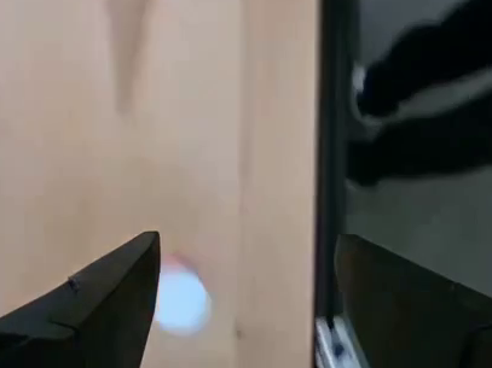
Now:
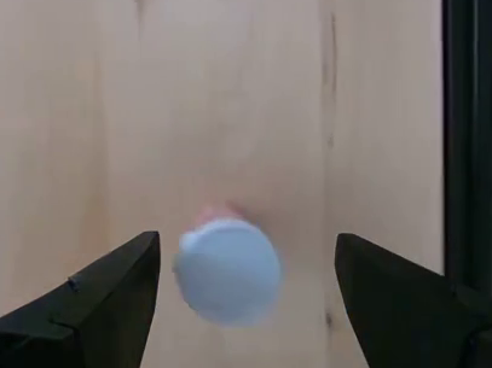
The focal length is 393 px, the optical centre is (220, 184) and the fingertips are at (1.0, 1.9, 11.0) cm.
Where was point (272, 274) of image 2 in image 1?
[204, 300]
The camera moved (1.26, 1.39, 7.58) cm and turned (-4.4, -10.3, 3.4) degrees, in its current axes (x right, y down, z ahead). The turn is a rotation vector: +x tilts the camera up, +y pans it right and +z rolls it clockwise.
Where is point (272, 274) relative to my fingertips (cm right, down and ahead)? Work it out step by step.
Match in image 1: (204, 300)
Lens distortion: small
Without the rotation = (204, 300) rotated by (4.4, 10.3, -3.4) degrees = (281, 267)
Shift in x = 281 − 272 = 9 px, too small to triangulate
Depth ≈ 10.0 cm
Right of the camera = (x − centre x) × depth / focal length = (272 − 220) × 10.0 / 393 = 1.3 cm
Down from the camera = (y − centre y) × depth / focal length = (274 − 184) × 10.0 / 393 = 2.3 cm
From the fingertips = (right, down, depth) − fingertips = (1.3, 2.3, 10.0) − (1.0, 1.9, 11.0) = (0.3, 0.4, -1.0) cm
If I closed now, would that point be between the fingertips? yes
